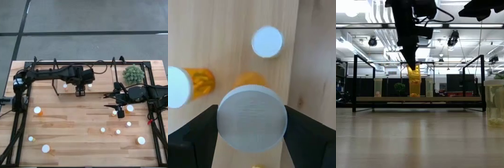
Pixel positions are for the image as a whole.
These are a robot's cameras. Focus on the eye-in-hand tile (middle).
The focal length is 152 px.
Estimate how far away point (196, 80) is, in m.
0.181
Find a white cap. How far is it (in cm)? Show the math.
Pixel: (267, 41)
Edges: (258, 55), (276, 28)
Size in pixels = sqrt((276 - 258)^2 + (55 - 28)^2) = 32 px
Real size: about 2.7 cm
Distance from the camera = focal length * real size / size in pixels = 152 * 2.7 / 32 = 12.8 cm
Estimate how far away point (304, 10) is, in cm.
20.9
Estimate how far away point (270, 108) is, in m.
0.086
